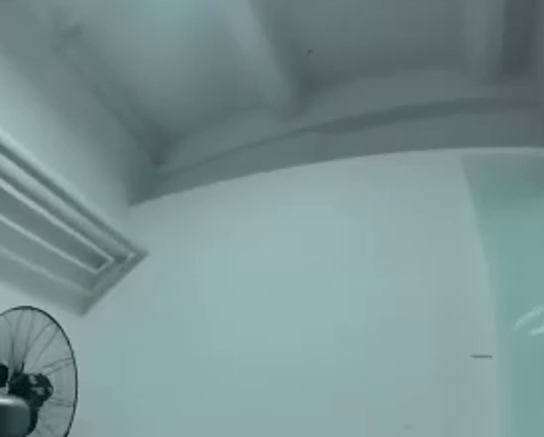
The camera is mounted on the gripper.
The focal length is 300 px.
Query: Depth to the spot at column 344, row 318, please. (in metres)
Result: Approximately 1.214 metres.
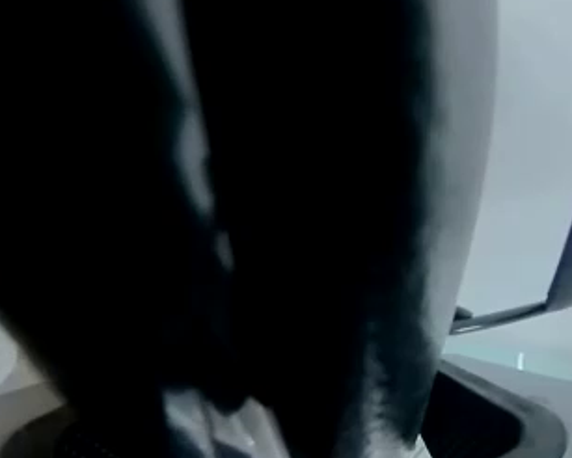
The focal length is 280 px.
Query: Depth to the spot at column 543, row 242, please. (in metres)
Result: Approximately 0.538 metres.
